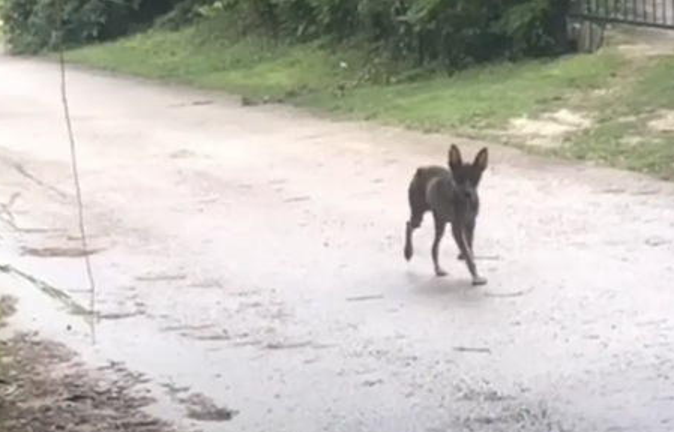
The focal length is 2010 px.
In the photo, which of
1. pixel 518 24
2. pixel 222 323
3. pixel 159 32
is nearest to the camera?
pixel 222 323

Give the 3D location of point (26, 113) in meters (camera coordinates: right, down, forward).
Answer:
(-2.73, -0.90, 17.77)

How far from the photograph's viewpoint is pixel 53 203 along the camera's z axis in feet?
41.8

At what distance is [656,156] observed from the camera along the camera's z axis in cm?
1273

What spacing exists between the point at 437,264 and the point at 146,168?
4644mm

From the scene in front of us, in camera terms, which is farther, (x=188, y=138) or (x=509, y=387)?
(x=188, y=138)

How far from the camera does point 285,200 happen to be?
12.3 meters

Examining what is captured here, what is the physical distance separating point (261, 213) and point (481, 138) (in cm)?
265

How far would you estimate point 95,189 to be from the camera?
43.5 ft

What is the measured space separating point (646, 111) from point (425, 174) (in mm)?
4675

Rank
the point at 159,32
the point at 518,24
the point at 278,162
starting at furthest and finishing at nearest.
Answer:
1. the point at 159,32
2. the point at 518,24
3. the point at 278,162

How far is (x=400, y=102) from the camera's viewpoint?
1604 cm

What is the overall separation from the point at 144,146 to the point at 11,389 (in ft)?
23.7

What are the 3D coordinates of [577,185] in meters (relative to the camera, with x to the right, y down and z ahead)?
(1.44, -0.19, 12.09)

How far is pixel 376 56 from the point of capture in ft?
61.0

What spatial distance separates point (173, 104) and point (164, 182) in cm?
439

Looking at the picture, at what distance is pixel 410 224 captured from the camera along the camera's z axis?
9.98 metres

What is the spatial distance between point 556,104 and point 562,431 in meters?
8.16

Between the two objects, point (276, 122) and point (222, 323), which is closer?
point (222, 323)

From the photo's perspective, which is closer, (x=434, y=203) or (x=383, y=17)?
(x=434, y=203)

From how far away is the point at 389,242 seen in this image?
10.8 m

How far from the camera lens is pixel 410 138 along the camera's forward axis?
47.0 ft

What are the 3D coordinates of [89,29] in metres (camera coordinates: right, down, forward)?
(-2.92, -2.20, 23.84)
